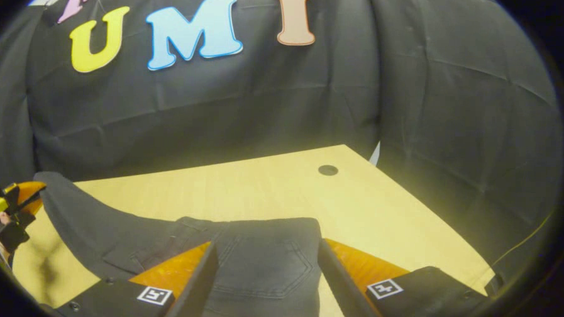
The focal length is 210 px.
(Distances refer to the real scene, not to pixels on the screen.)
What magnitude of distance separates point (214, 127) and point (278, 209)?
420mm

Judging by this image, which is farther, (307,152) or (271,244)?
(307,152)

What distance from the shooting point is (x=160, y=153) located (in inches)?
25.28

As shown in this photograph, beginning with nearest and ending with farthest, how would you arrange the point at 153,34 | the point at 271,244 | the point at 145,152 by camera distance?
the point at 271,244
the point at 153,34
the point at 145,152

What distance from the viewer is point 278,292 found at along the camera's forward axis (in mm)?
196

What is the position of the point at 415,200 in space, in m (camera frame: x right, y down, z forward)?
(0.301, 0.105, 0.372)

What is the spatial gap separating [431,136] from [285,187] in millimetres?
504

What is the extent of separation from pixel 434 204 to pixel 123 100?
115.6 cm

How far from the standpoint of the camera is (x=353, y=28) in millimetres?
578

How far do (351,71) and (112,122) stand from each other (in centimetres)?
93.2

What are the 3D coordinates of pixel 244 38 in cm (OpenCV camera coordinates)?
(-11.0, -43.8, 53.5)

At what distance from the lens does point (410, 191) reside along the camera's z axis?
0.623 metres

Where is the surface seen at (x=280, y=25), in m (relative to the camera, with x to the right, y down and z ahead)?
(0.006, -0.513, 0.549)

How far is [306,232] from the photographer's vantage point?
30.0 cm

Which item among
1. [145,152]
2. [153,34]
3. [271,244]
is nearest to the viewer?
[271,244]

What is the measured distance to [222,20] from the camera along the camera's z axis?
19.10 inches

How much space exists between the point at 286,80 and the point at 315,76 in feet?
0.371

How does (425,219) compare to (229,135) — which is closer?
(425,219)

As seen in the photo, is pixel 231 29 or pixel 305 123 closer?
pixel 231 29

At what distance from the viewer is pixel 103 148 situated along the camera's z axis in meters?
0.570

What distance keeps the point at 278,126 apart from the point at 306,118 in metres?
0.115

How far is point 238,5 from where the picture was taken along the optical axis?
0.468 metres

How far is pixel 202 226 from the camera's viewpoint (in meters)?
0.309
